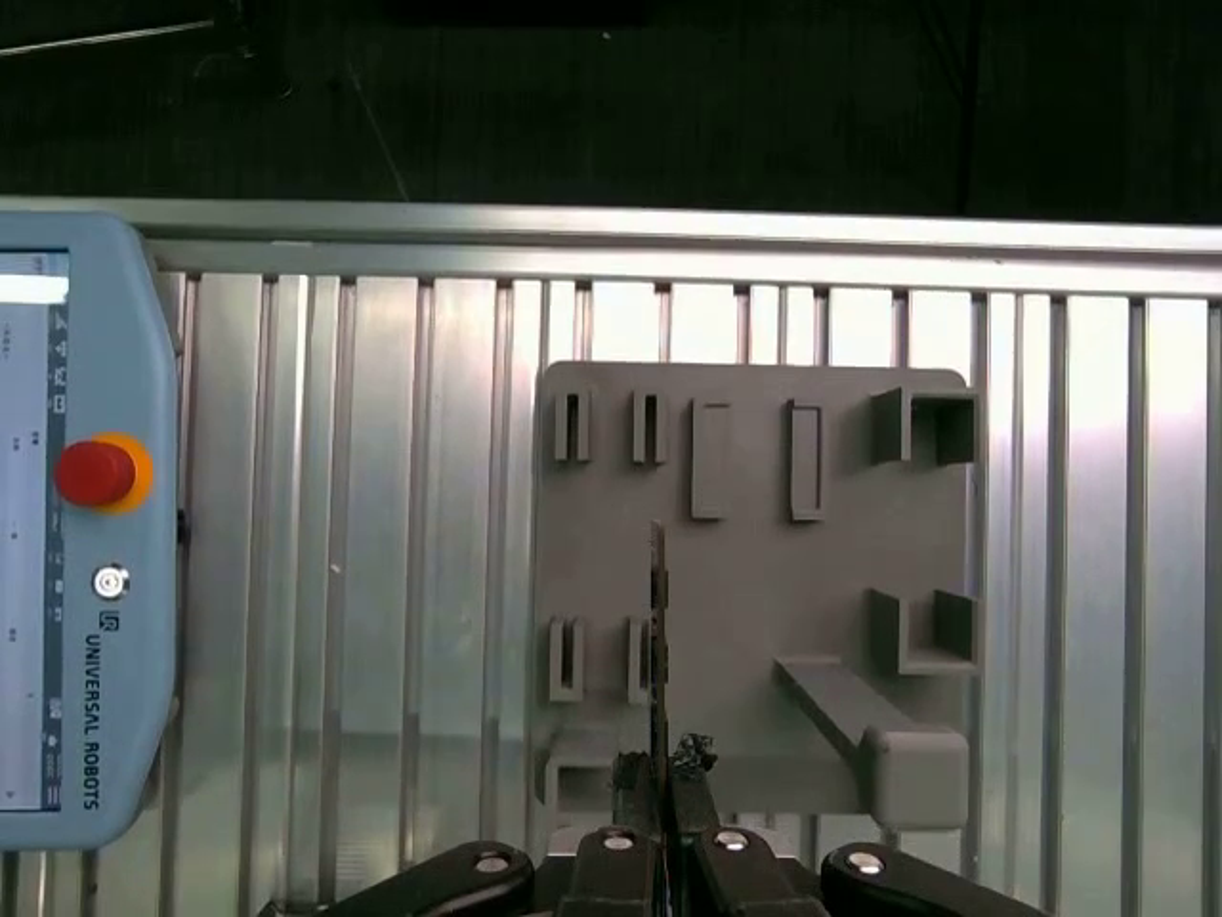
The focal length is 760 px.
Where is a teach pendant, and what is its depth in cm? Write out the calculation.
Position in the image: (77, 554)
Edges: (88, 214), (88, 849)
Span in the image = 849 − 214 = 635 px
True span ≈ 29.1 cm
Depth = focal length × true span / span in the image = 760 × 29.1 / 635 = 34.8 cm
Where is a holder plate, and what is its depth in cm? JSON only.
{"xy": [745, 575], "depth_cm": 36.6}
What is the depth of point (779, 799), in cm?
36.5
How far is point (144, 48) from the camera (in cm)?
114.9
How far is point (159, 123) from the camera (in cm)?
114.6
